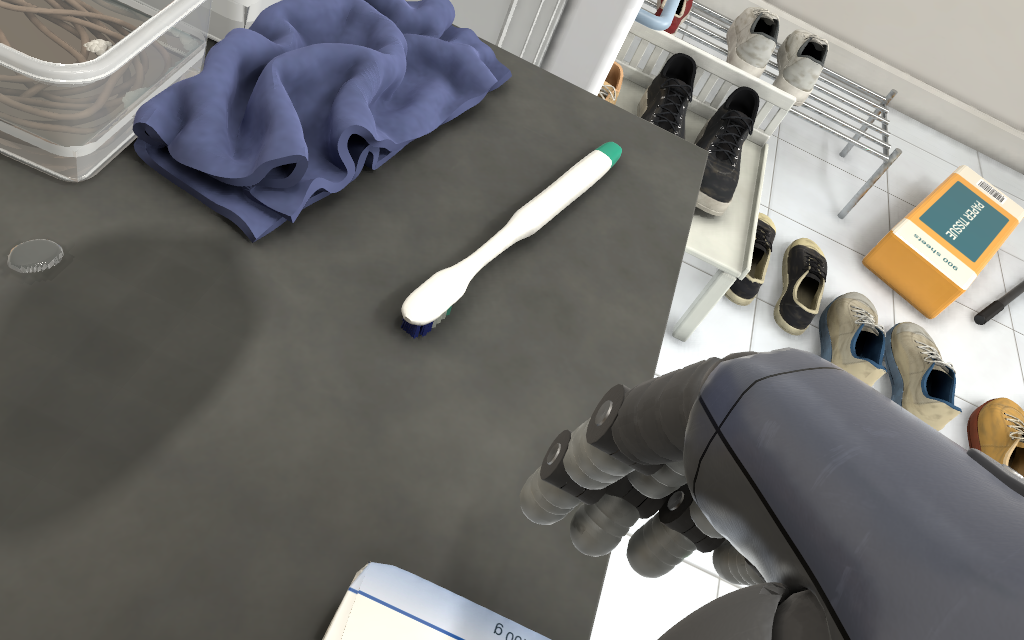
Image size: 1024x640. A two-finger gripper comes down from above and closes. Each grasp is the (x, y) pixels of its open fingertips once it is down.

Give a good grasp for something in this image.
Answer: [[496, 207], [555, 250]]

